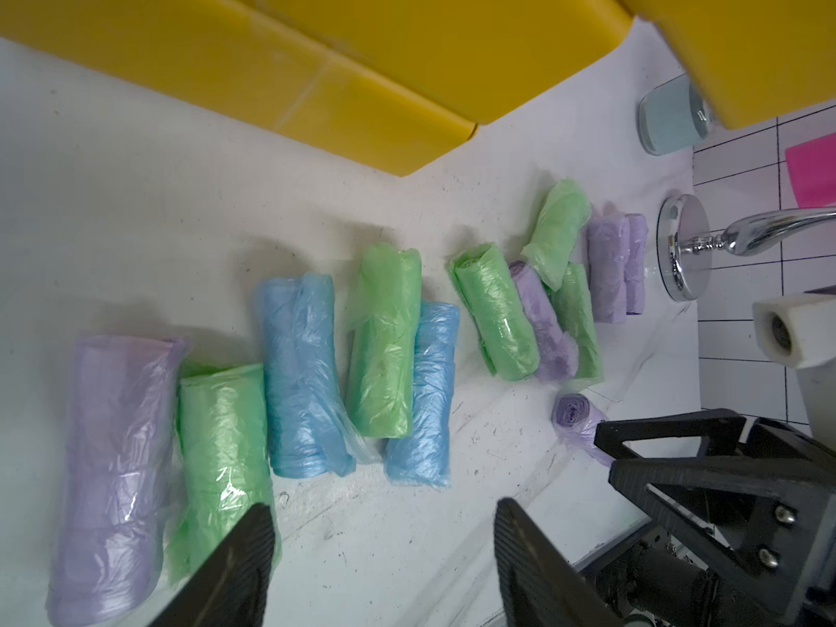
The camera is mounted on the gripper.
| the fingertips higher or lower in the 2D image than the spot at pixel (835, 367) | lower |
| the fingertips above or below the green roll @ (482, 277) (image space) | below |
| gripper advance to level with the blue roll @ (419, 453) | 100 millimeters |
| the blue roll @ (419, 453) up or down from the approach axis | down |
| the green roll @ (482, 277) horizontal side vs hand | right |
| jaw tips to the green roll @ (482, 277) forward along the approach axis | 181 millimeters |
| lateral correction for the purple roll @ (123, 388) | 101 millimeters to the left |
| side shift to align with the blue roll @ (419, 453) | 28 millimeters to the right |
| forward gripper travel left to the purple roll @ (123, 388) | 51 millimeters |
